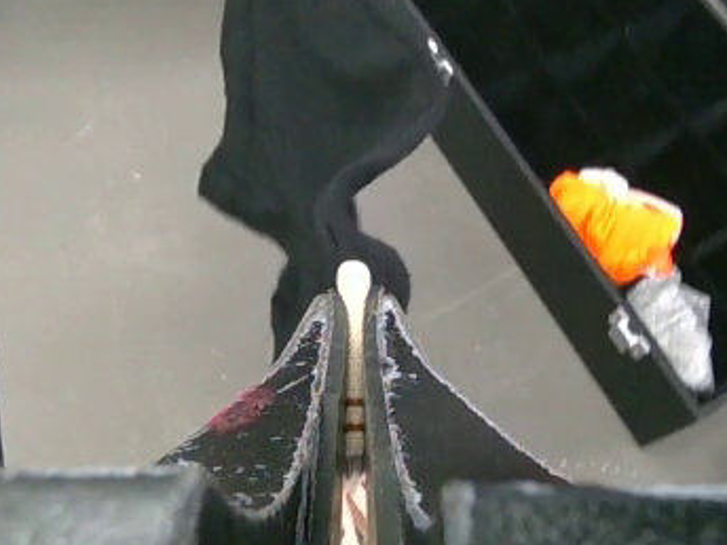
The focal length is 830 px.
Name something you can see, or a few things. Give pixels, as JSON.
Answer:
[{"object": "fabric", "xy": [318, 91]}]

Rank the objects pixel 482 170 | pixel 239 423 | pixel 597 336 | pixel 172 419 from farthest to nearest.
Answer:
pixel 482 170 → pixel 597 336 → pixel 172 419 → pixel 239 423

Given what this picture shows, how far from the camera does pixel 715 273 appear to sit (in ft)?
1.901

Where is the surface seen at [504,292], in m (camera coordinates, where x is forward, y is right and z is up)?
(0.582, 0.099, -0.013)

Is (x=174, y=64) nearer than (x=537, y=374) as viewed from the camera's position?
No

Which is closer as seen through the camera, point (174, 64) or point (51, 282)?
point (51, 282)

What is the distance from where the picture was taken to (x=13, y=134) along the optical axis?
1.846 feet

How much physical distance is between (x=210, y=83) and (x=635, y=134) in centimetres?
33.0

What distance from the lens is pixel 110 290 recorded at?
0.531m

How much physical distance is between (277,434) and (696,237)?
59.5 cm

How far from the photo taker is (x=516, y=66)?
2.074ft

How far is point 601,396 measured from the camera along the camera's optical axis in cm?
56.4

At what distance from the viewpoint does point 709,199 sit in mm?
613

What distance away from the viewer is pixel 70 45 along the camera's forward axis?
60.0 centimetres

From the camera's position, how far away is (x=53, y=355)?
0.509 metres

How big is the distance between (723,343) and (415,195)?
0.765 ft

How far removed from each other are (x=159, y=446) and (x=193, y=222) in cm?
14.9

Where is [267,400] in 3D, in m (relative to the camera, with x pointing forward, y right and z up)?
(0.098, -0.011, -0.015)
